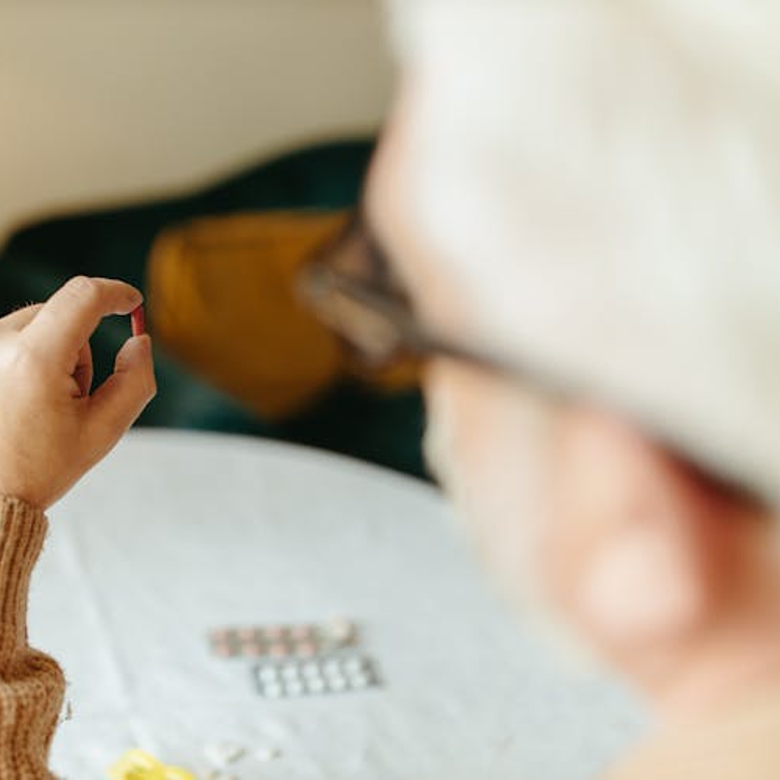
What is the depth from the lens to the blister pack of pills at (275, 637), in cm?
130.2
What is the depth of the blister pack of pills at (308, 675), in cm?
124.2
